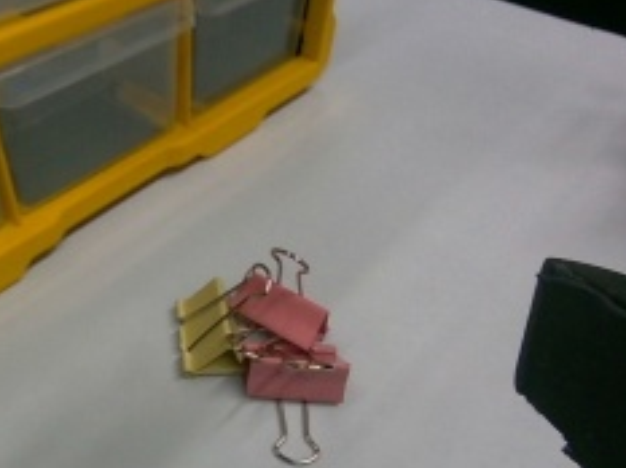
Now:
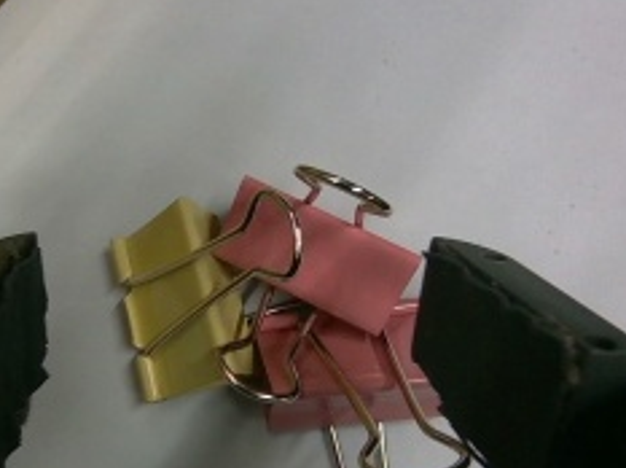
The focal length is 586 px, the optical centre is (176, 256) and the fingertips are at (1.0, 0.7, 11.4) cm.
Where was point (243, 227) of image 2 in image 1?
[245, 281]
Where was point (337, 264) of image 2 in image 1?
[288, 311]
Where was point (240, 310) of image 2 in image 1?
[239, 325]
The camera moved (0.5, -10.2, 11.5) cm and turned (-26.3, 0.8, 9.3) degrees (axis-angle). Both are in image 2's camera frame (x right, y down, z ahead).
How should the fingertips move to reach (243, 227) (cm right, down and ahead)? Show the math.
Same point in image 1: (245, 281)
Lens distortion: small
Corrected for the turn = (245, 281) rotated by (26.3, -0.8, -9.3) degrees = (223, -14)
Disparity in y = -14 - 227 = -241 px
Pixels from centre = -14 - 256 = -270 px
Depth = (focal length * move down - pixels from centre * move ahead) / disparity = (586 * (-10.2) - (-270) * 11.5) / (-241) = (-5977.2 - (-3105)) / (-241) = -2872.2 / (-241) = 11.9 cm
Right of the camera = (x - centre x) * depth / focal length = (243 - 176) * 11.9 / 586 = 1.4 cm
Down from the camera = (y - centre y) * depth / focal length = (227 - 256) * 11.9 / 586 = -0.6 cm
From the fingertips = (right, down, depth) - fingertips = (1.4, -0.6, 11.9) - (1.0, 0.7, 11.4) = (0.4, -1.3, 0.5) cm
Would the fingertips close on that exact spot? maybe
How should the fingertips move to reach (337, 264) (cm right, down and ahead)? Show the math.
Same point in image 1: (288, 311)
Lens distortion: small
Corrected for the turn = (288, 311) rotated by (26.3, -0.8, -9.3) degrees = (272, 13)
Disparity in y = 13 - 264 = -251 px
Pixels from centre = 13 - 256 = -243 px
Depth = (focal length * move down - pixels from centre * move ahead) / disparity = (586 * (-10.2) - (-243) * 11.5) / (-251) = (-5977.2 - (-2794.5)) / (-251) = -3182.7 / (-251) = 12.7 cm
Right of the camera = (x - centre x) * depth / focal length = (337 - 176) * 12.7 / 586 = 3.5 cm
Down from the camera = (y - centre y) * depth / focal length = (264 - 256) * 12.7 / 586 = 0.2 cm
From the fingertips = (right, down, depth) - fingertips = (3.5, 0.2, 12.7) - (1.0, 0.7, 11.4) = (2.5, -0.5, 1.3) cm
Would the fingertips close on that exact spot? maybe
